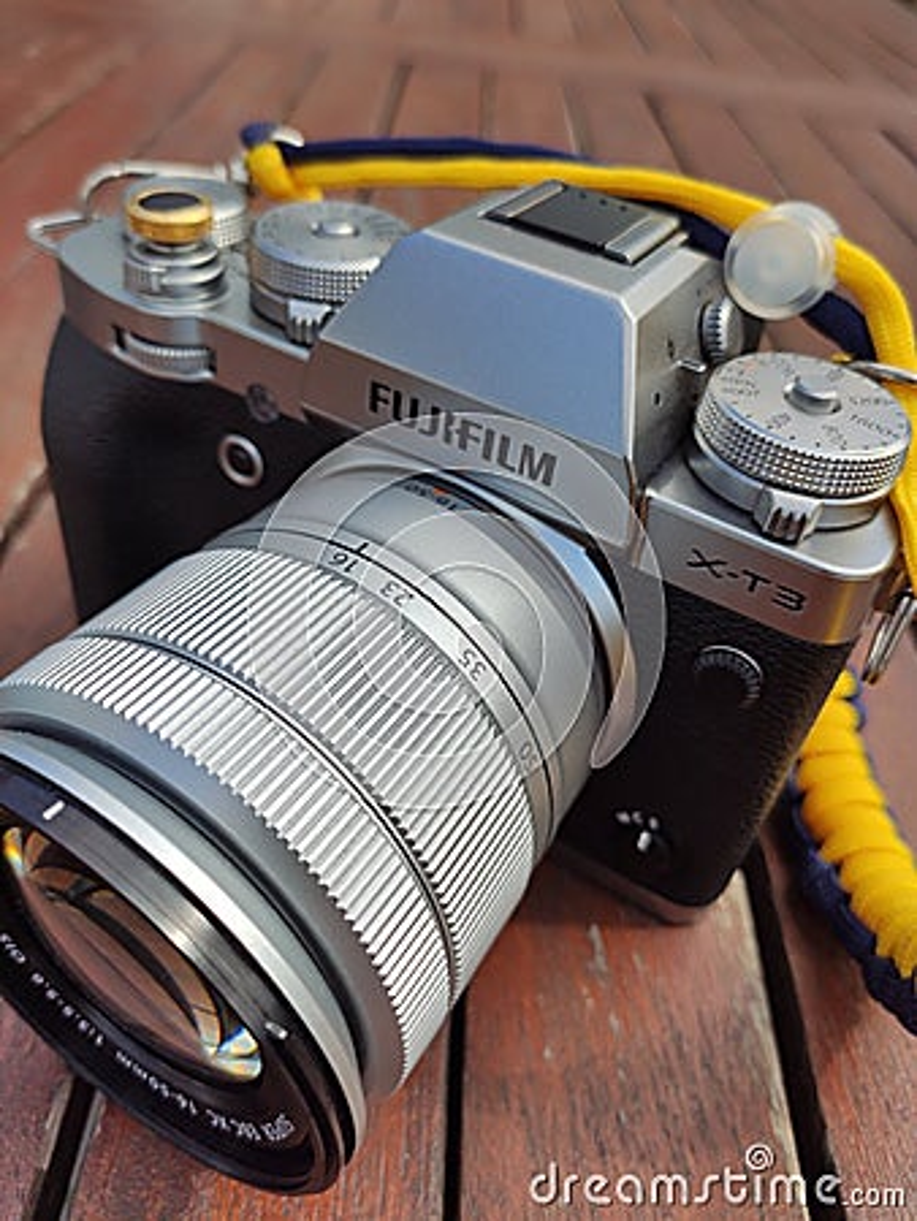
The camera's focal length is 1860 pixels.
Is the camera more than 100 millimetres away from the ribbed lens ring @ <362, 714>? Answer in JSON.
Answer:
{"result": true}
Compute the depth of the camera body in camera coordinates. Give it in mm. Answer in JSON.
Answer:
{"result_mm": 252}
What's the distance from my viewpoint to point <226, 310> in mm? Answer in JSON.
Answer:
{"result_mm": 277}
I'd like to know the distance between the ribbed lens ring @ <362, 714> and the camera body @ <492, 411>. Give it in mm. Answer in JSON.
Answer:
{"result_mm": 47}
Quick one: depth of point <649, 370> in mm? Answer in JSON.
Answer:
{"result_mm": 248}
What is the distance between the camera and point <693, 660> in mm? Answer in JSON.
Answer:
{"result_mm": 264}
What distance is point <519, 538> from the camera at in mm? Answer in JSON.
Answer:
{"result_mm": 257}
